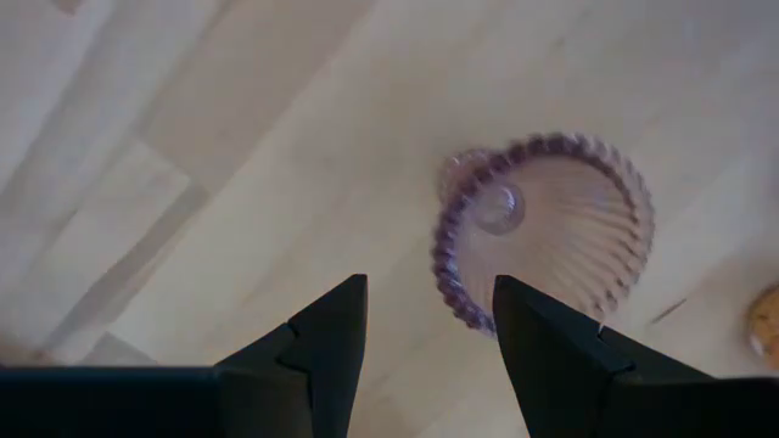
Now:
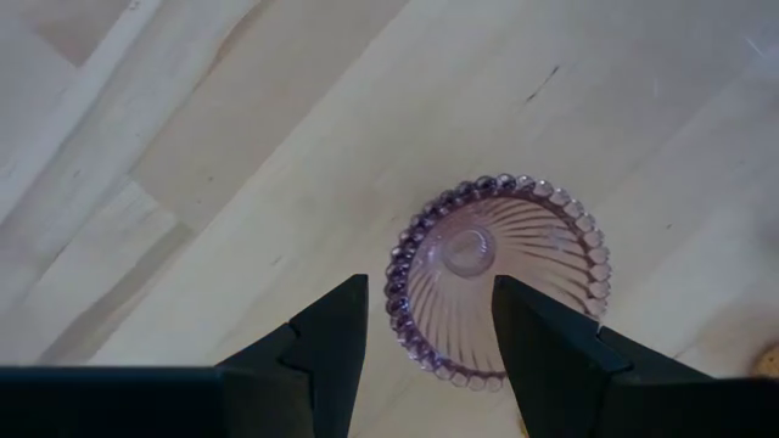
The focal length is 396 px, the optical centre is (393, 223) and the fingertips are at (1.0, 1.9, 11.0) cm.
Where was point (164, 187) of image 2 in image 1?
[175, 147]
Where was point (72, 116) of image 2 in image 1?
[70, 71]
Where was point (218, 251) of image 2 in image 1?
[236, 211]
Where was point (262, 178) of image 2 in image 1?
[277, 134]
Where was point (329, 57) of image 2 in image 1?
out of view
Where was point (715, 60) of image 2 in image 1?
out of view
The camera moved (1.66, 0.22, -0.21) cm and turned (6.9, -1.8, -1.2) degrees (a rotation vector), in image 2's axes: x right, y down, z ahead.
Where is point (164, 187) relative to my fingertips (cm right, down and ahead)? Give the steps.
In image 1: (175, 147)
Lens distortion: small
Corrected for the turn = (175, 147) rotated by (-6.9, 1.8, 1.2) degrees = (195, 192)
Disparity in x = 195 − 164 = 31 px
Pixels from centre = 195 − 393 = -198 px
Depth = (focal length × move right − pixels from centre × move ahead) ÷ disparity = (396 × 1.66 − (-198) × (-0.21)) ÷ 31 = (657.36 − 41.58) ÷ 31 = 615.78 ÷ 31 = 19.9 cm
Right of the camera = (x − centre x) × depth ÷ focal length = (164 − 393) × 19.9 ÷ 396 = -11.5 cm
Down from the camera = (y − centre y) × depth ÷ focal length = (187 − 223) × 19.9 ÷ 396 = -1.8 cm
Offset = (right, down, depth) − fingertips = (-11.5, -1.8, 19.9) − (1.0, 1.9, 11.0) = (-12.5, -3.7, 8.9) cm
Is that point where the fingertips would close? no
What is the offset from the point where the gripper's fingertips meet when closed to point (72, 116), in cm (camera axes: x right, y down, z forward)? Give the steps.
In image 1: (70, 71)
Lens distortion: small
Corrected for the turn = (70, 71) rotated by (-6.9, 1.8, 1.2) degrees = (104, 120)
Disparity in x = 104 − 72 = 32 px
Pixels from centre = 104 − 393 = -289 px
Depth = (focal length × move right − pixels from centre × move ahead) ÷ disparity = (396 × 1.66 − (-289) × (-0.21)) ÷ 32 = (657.36 − 60.69) ÷ 32 = 596.67 ÷ 32 = 18.6 cm
Right of the camera ≈ -15.3 cm
Down from the camera ≈ -5.1 cm
Offset = (right, down, depth) − fingertips = (-15.3, -5.1, 18.6) − (1.0, 1.9, 11.0) = (-16.3, -7.0, 7.6) cm
Is that point where the fingertips would close? no
